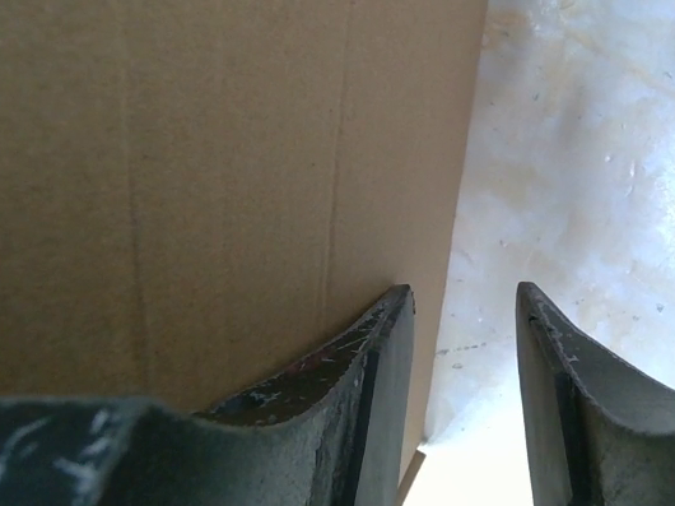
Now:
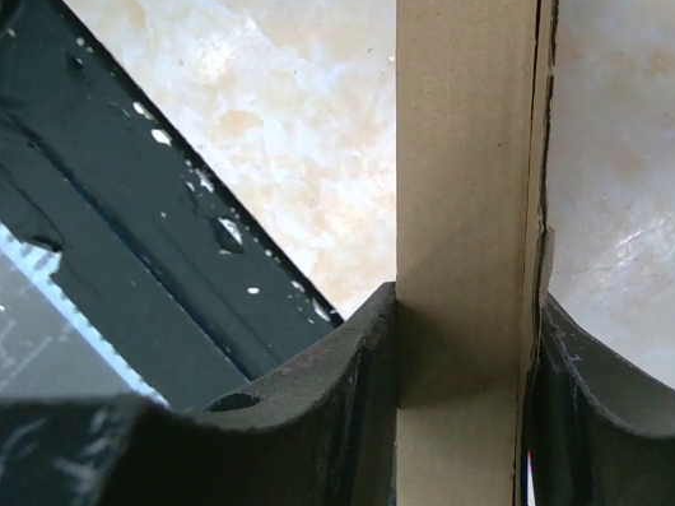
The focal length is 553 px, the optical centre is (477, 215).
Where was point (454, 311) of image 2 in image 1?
moved
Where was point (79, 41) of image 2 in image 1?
out of view
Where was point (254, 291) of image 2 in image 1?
hidden
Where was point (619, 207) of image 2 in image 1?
[525, 241]
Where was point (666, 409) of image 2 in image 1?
on the gripper
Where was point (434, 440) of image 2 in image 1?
out of view
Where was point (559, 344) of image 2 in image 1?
on the gripper
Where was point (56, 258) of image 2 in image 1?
out of view
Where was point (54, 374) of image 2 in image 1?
out of view
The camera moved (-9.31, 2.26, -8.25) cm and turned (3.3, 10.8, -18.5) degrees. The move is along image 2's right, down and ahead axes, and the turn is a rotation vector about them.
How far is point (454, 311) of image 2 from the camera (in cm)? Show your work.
In image 1: it moved, so can't triangulate
Depth by eye ≈ 12.3 cm
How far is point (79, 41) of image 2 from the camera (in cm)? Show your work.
In image 1: out of view, so can't triangulate
Depth by eye ≈ 28.7 cm
